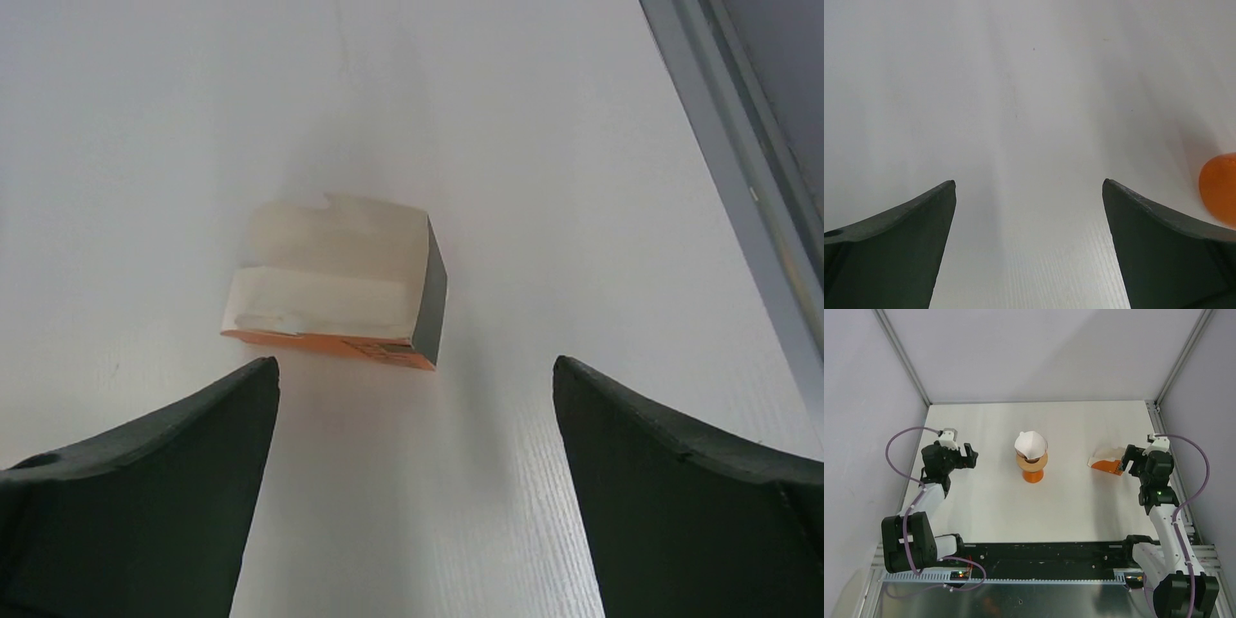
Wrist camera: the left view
how much left or right till im lined up with the metal frame post near (747,168)
(in inches)
8.7 inches to the right.
How far forward of the tool tip is the metal frame post near (747,168), along the tool axis, in inches?
Around 8.0 inches.
